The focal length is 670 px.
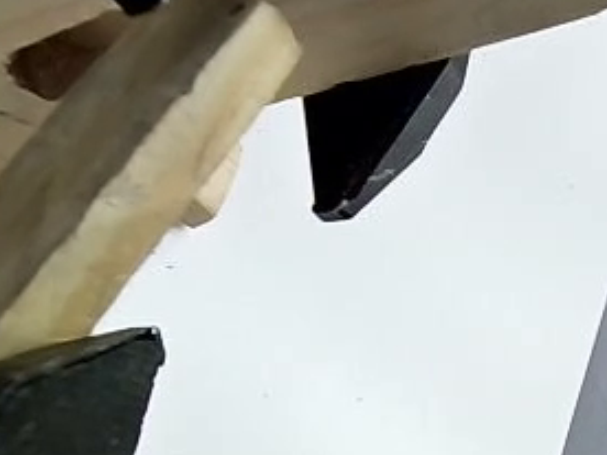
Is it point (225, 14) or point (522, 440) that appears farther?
point (522, 440)

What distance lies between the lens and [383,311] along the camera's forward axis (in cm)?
34.9

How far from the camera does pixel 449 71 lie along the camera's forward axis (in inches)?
4.63

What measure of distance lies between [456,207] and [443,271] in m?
0.041

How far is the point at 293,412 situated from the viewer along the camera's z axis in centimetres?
30.1

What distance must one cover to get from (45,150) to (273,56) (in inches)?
1.46

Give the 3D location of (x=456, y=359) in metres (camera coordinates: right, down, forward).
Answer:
(0.092, 0.079, 0.387)

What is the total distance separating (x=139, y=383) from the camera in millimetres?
94

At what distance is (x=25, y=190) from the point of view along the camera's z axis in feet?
0.339

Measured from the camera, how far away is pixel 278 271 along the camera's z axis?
0.303 metres

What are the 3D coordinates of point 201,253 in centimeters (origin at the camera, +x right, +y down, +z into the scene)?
(-4.1, 1.1, 27.8)

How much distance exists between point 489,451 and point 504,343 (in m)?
0.071

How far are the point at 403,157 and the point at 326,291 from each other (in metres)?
0.209

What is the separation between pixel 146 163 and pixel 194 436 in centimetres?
19.4

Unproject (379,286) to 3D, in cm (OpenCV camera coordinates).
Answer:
(4.0, 3.1, 34.7)

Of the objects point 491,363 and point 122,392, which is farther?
point 491,363

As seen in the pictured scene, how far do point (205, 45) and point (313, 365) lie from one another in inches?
8.98

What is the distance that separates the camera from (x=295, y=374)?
304 mm

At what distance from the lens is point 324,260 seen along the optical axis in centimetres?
32.3

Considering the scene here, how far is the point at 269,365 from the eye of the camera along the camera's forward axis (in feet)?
0.968
